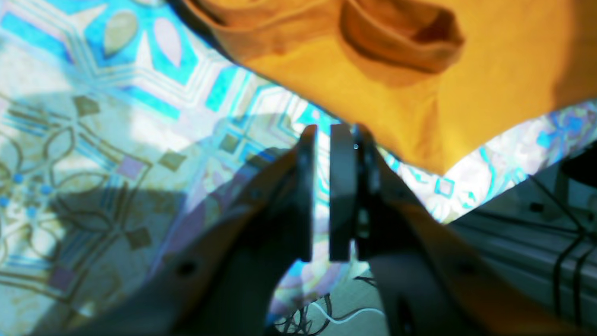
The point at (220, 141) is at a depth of 142 millimeters.
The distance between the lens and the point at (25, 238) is 124 millimeters.
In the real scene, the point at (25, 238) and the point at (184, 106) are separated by 72 millimeters, point to point.
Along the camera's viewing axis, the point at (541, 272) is 237 millimeters out.
